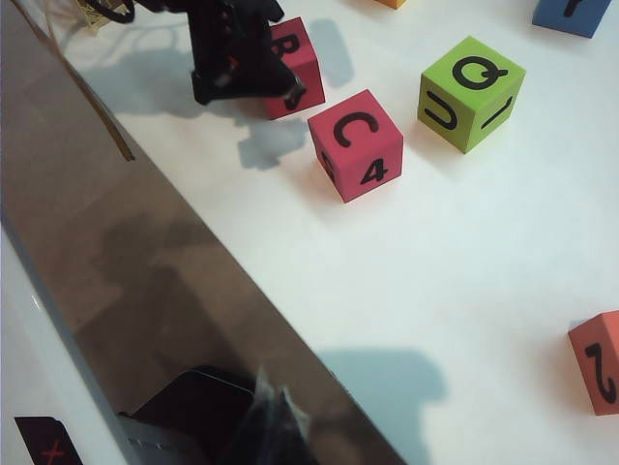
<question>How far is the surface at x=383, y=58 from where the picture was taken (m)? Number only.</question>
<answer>0.397</answer>
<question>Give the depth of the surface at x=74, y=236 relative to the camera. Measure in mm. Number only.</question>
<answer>1281</answer>
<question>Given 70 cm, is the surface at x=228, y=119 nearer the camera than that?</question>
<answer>Yes</answer>
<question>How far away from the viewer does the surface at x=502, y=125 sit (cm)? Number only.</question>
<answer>34.9</answer>
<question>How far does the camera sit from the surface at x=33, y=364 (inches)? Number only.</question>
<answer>12.5</answer>
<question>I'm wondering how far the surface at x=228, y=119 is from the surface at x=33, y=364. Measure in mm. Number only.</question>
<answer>245</answer>
